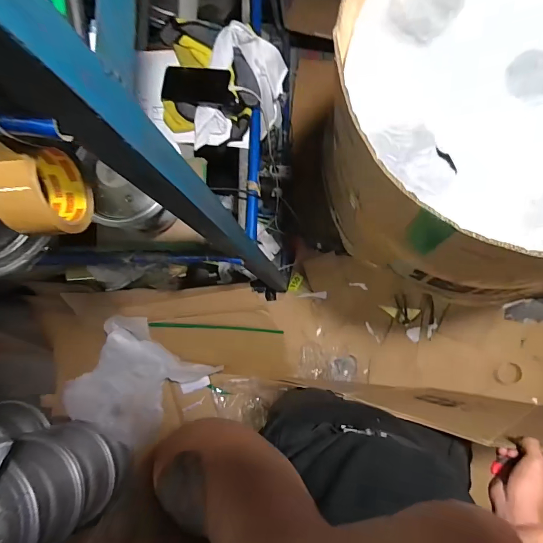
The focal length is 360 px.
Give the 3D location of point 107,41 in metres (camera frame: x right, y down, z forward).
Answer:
(-0.131, -0.181, 0.323)

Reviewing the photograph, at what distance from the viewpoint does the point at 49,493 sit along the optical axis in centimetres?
106.5

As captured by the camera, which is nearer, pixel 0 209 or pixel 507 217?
pixel 0 209

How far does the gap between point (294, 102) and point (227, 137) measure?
2.589ft

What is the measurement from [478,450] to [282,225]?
95.7 cm

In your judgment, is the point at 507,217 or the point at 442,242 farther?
the point at 442,242

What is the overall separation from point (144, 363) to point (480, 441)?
133.3 centimetres

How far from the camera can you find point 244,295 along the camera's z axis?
133.1 centimetres

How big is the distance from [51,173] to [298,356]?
1.13 m

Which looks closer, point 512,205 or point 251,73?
point 512,205

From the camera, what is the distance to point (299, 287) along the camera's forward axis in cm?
148.2

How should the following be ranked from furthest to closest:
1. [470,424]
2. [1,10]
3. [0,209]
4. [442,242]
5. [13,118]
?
[470,424] → [442,242] → [0,209] → [13,118] → [1,10]

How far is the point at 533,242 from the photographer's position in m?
0.44

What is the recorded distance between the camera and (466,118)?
48.8 centimetres

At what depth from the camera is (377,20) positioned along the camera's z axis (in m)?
0.52

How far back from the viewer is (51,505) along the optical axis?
1.05m

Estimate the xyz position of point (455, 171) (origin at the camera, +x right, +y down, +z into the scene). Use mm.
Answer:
(244, -126, 486)

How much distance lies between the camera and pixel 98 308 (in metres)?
1.53

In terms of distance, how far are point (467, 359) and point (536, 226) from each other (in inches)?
41.52

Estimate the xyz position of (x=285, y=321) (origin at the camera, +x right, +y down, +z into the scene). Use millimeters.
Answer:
(59, 218, 1458)

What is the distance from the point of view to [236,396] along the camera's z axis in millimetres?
1410

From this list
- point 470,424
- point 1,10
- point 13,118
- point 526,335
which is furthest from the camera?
point 526,335

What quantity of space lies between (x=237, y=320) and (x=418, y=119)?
38.95 inches
